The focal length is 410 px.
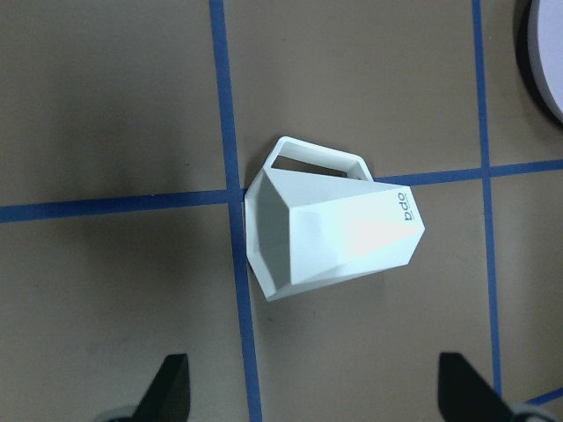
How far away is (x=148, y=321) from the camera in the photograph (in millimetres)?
276

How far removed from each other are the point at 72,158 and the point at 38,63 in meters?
0.06

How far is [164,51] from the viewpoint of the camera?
27.4 centimetres

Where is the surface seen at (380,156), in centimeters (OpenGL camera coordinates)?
(7.9, 4.5, -33.7)

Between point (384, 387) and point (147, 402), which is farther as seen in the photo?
point (384, 387)

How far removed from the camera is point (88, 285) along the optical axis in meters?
0.26

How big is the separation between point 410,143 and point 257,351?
0.21 metres

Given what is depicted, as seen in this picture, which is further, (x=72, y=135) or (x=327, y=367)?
(x=327, y=367)

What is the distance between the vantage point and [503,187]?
386mm

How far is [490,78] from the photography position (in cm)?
37.5

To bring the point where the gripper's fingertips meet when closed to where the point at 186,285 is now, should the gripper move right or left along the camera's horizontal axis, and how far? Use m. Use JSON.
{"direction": "left", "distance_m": 0.081}

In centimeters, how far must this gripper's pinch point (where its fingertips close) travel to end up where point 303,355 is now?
16.8

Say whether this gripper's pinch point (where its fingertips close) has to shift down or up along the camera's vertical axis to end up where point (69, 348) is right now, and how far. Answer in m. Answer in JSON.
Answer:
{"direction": "down", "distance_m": 0.030}

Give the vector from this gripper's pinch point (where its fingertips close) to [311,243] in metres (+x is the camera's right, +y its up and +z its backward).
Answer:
(0.003, 0.040, -0.075)

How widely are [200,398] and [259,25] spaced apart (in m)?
0.27

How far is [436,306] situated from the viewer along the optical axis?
364 mm

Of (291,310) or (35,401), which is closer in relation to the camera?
(35,401)

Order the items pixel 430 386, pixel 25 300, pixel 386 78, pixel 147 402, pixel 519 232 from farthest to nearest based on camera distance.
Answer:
pixel 519 232, pixel 430 386, pixel 386 78, pixel 25 300, pixel 147 402

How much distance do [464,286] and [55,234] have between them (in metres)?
0.34

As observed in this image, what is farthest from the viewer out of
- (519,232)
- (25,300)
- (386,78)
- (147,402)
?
(519,232)

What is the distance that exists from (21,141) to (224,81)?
0.13 m

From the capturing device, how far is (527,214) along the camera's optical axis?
0.40 m

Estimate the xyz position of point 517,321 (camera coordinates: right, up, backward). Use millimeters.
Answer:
(229, -109, -400)

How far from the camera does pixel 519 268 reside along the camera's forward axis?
39.8 centimetres

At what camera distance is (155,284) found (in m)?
0.28

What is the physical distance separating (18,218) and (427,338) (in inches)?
12.92

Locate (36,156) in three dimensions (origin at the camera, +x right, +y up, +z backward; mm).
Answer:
(-153, 33, -249)
